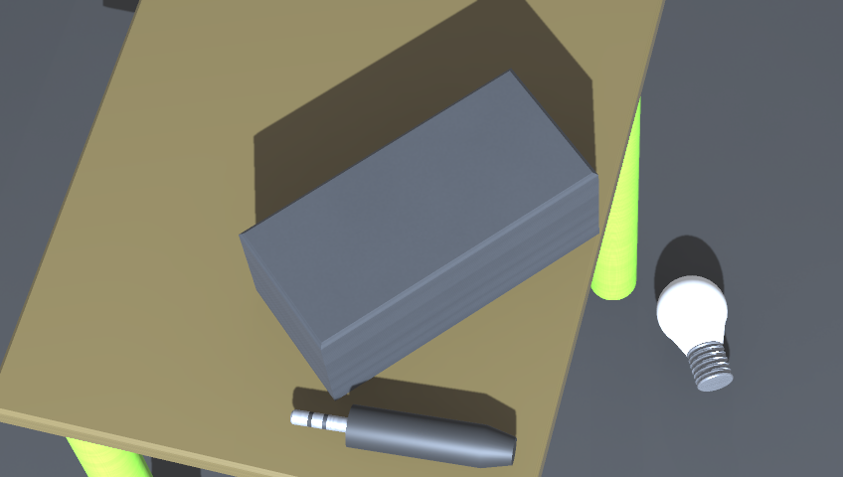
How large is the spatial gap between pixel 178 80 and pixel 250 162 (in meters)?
0.031

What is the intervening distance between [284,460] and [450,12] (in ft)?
0.418

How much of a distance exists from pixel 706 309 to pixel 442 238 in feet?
0.682

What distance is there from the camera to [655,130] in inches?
29.78

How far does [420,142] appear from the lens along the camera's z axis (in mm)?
526

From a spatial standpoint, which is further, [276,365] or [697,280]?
[697,280]

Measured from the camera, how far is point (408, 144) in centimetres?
52.6

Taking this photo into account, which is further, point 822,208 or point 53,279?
point 822,208

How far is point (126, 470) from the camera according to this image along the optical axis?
594mm

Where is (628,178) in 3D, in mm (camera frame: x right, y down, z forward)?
(60, -17, 659)

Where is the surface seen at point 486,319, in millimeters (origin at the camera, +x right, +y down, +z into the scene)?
(15, 19, 539)

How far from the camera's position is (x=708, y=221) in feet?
2.427

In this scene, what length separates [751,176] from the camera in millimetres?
746

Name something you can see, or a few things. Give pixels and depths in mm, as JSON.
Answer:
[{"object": "plug", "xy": [417, 435], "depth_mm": 516}]

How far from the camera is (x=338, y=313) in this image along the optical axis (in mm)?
507

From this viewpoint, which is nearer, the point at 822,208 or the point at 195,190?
the point at 195,190

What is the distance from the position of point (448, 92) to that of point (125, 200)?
3.34 inches

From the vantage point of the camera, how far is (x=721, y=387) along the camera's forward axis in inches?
27.77
